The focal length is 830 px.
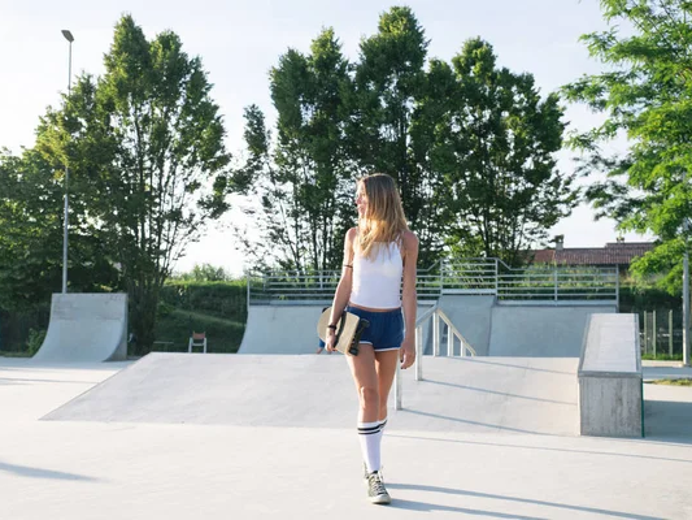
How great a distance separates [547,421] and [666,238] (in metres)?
7.40

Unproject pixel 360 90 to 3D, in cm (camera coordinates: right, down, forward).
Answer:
(47, -557, 2727)

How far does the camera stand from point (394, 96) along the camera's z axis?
27126mm

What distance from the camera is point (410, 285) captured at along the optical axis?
15.8 feet

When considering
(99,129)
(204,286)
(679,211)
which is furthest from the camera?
(204,286)

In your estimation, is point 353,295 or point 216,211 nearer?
point 353,295

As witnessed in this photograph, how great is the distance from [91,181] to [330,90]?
841 cm

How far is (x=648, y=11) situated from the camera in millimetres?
13269

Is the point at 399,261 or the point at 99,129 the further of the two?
the point at 99,129

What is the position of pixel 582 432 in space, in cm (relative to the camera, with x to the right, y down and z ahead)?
(205, 149, 719)

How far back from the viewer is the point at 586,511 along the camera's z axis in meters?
4.31

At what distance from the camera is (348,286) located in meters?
4.88

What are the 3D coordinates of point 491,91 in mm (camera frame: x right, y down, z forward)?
(4869, -5630, 27769)

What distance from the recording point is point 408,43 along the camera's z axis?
27314 millimetres

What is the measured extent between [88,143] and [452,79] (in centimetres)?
1181

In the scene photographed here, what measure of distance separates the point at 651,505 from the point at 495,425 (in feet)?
10.2

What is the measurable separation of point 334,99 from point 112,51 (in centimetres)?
753

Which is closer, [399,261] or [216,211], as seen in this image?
[399,261]

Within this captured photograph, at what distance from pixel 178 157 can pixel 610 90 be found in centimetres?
1727

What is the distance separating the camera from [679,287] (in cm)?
2173

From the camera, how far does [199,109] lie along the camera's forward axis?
1065 inches

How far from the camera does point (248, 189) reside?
28.5 metres

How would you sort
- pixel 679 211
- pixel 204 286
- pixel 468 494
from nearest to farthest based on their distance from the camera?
1. pixel 468 494
2. pixel 679 211
3. pixel 204 286
